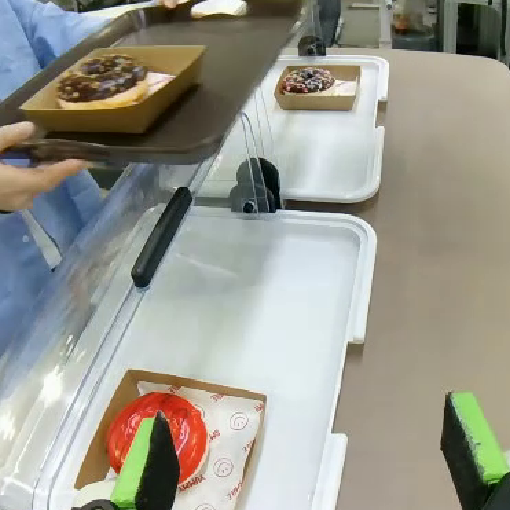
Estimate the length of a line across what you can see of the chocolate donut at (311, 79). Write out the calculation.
Real size ≈ 8.9 cm
Edge pixels: (283, 81), (334, 81)
Apparent size = 334 - 283 = 51 px
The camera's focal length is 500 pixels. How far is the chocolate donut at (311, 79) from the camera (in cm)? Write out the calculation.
Distance = focal length * real size / apparent size = 500 * 8.9 / 51 = 87.3 cm
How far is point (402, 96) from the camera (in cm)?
82.7
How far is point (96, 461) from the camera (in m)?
0.417
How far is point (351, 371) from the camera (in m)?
0.476
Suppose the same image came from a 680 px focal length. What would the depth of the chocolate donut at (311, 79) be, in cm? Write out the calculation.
Distance = focal length * real size / apparent size = 680 * 8.9 / 51 = 118.7 cm
